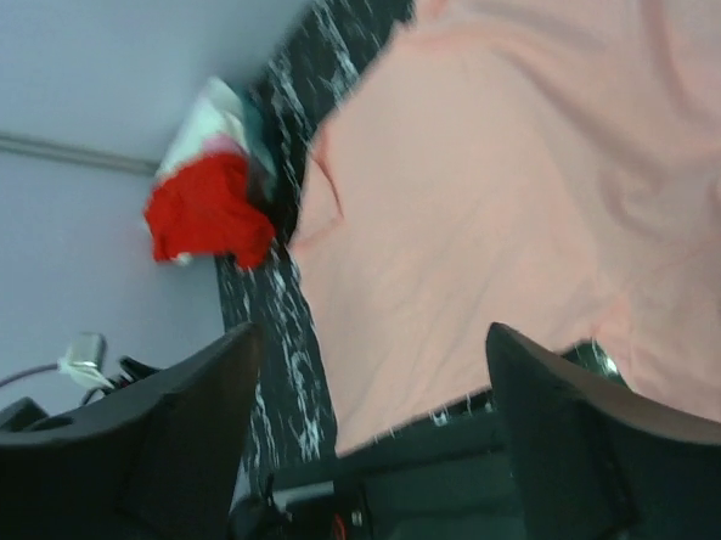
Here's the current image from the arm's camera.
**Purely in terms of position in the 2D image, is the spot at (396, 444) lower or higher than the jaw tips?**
Lower.

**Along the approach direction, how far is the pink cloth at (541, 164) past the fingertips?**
29.1 centimeters.

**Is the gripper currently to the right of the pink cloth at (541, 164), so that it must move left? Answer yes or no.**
No.

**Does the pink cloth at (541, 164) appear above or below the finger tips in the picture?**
Above.

